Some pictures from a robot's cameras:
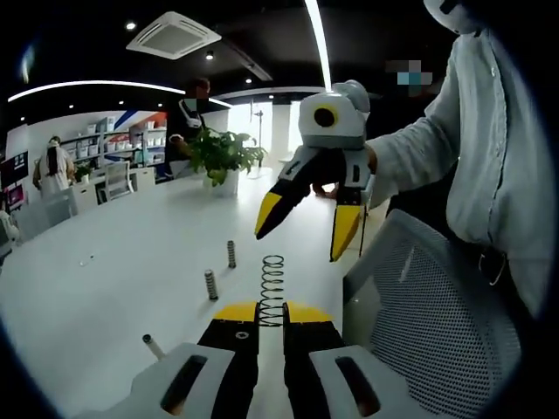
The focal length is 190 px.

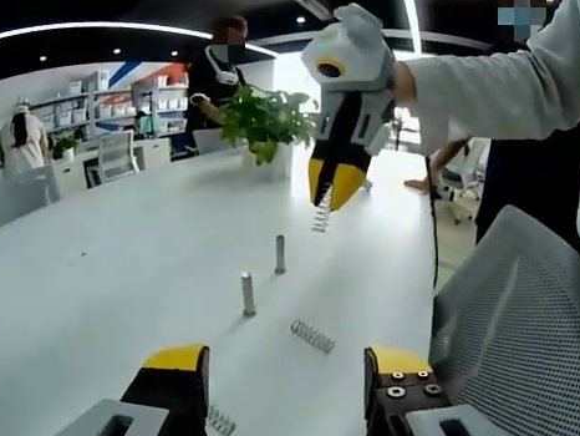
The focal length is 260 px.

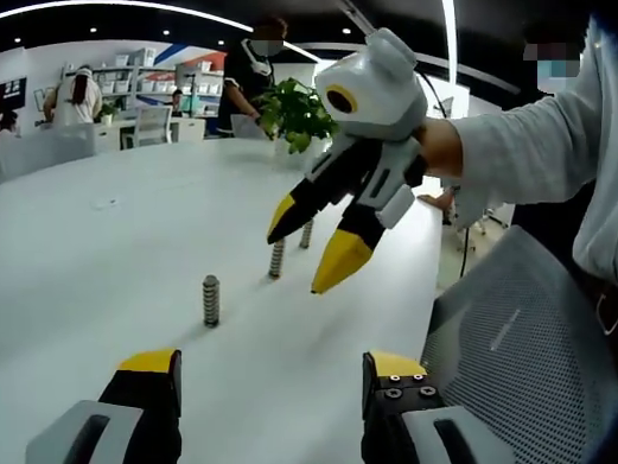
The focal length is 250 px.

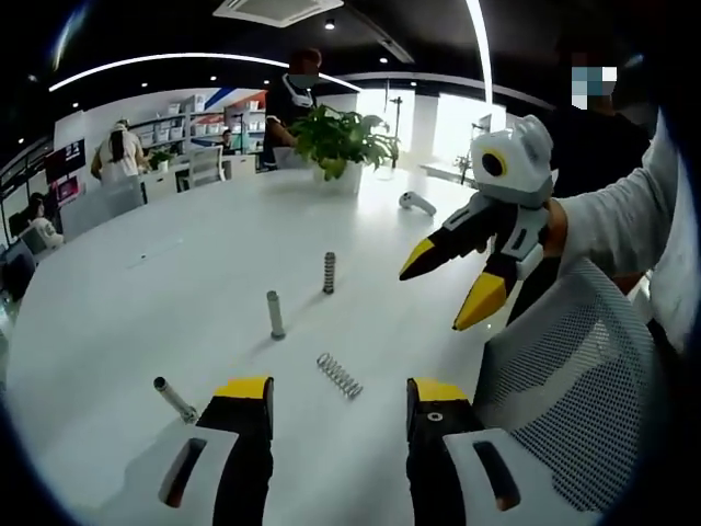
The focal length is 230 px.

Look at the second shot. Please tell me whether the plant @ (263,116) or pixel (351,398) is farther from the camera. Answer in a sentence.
For the plant @ (263,116) versus pixel (351,398), the deeper object is the plant @ (263,116).
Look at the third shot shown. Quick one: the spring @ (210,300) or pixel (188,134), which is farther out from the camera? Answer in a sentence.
Comparing how far pixel (188,134) and the spring @ (210,300) are from the camera, the farther is pixel (188,134).
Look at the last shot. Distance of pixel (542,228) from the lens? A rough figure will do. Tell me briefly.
Measured from the camera, pixel (542,228) is 5 inches away.
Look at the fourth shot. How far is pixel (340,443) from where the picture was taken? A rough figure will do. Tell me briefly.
The distance between the lens and pixel (340,443) is 6 inches.
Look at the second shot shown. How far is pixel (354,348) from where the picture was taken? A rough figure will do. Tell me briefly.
The distance from the camera to pixel (354,348) is 10 inches.
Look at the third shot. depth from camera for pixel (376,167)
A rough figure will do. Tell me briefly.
The camera sees pixel (376,167) at a depth of 7 inches.
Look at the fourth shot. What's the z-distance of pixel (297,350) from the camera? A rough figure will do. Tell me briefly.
Pixel (297,350) appears at a camera distance of 9 inches.
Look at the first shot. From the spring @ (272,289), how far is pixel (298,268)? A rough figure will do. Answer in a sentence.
In the real scene, the spring @ (272,289) and pixel (298,268) are separated by 3 inches, point to point.
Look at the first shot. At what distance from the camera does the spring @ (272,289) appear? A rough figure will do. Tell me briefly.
From the lens, the spring @ (272,289) is about 12 inches away.
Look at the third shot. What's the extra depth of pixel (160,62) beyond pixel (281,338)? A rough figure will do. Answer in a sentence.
From the viewpoint, pixel (160,62) is farther than pixel (281,338) by approximately 138 inches.
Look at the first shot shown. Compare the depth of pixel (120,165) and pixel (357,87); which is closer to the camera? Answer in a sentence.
Between pixel (120,165) and pixel (357,87), the lens is nearest to pixel (357,87).
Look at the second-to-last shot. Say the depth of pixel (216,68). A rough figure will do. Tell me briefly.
Pixel (216,68) sits 179 inches from the camera.
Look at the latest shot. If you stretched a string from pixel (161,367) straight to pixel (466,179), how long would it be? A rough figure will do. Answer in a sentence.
In the real scene, pixel (161,367) and pixel (466,179) are separated by 125 inches, point to point.
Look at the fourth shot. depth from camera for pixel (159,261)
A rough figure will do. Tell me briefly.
The range from the camera to pixel (159,261) is 14 inches.
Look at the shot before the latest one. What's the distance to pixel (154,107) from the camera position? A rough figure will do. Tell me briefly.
The depth of pixel (154,107) is 88 inches.
